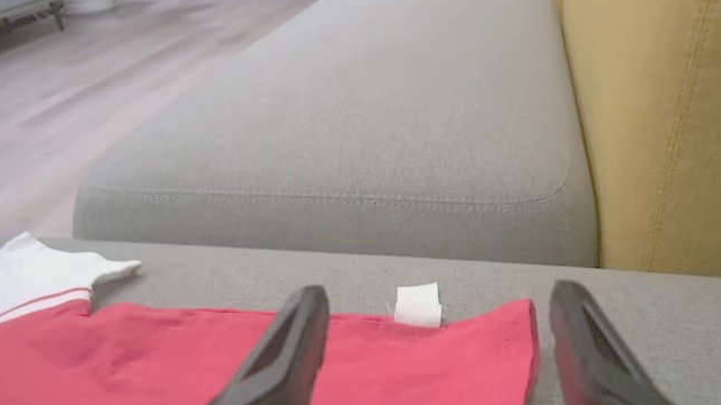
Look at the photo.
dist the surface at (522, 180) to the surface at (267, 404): 19.2 inches
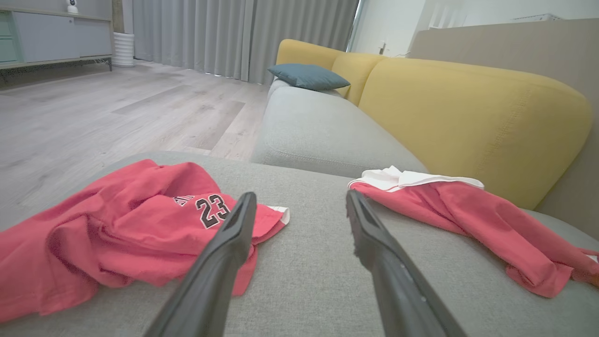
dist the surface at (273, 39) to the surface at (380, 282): 150.7 inches
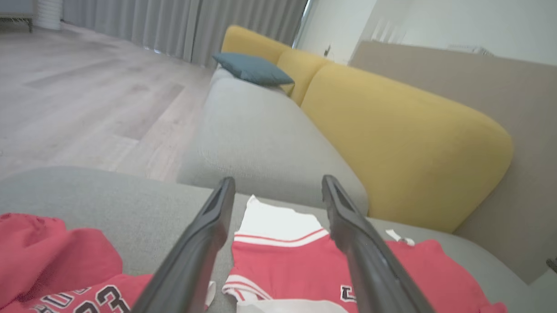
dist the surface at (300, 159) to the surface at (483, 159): 19.9 inches
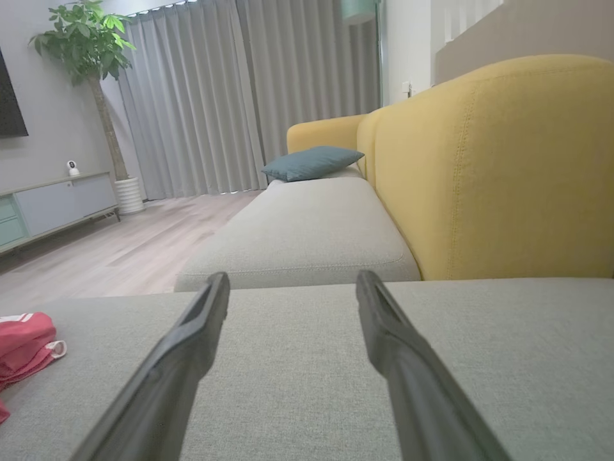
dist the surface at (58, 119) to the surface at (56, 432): 138.9 inches
